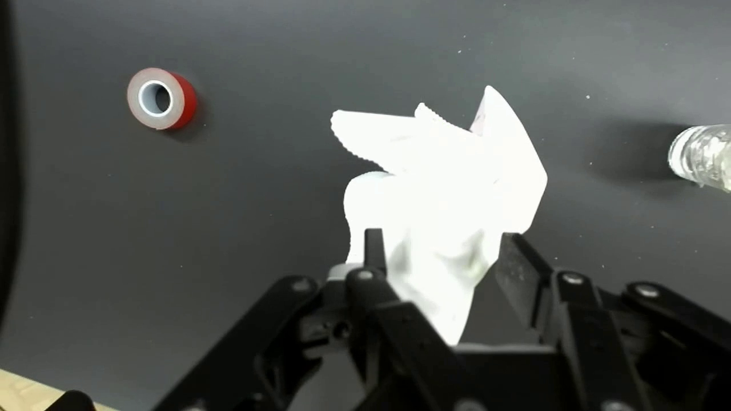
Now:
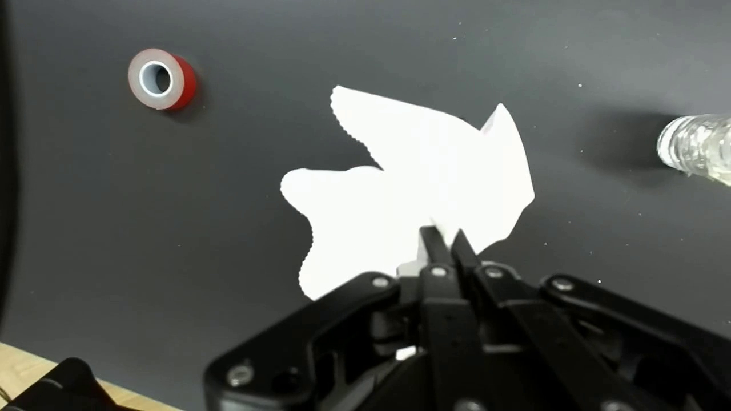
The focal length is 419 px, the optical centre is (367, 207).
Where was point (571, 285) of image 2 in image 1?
on the gripper
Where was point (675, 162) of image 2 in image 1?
[687, 173]
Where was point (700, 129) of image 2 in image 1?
[713, 140]
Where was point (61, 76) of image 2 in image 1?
[59, 97]
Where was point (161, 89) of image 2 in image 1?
[161, 108]
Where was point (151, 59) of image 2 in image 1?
[150, 79]
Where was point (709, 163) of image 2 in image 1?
[724, 175]
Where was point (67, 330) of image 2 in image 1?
[67, 354]
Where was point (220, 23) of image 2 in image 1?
[221, 40]
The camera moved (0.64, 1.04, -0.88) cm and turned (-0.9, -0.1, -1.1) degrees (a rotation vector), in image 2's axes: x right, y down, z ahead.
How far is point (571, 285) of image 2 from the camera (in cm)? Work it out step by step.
Same point in image 1: it moves with the camera, so can't triangulate
Depth by eye ≈ 11.9 cm
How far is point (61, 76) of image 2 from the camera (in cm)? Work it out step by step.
Same point in image 1: (59, 97)
Lens distortion: small
Corrected for the turn = (59, 97) rotated by (0.9, 0.1, 1.1) degrees = (61, 84)
Disparity in y = 84 - 76 = 8 px, too small to triangulate
Depth by eye ≈ 40.9 cm
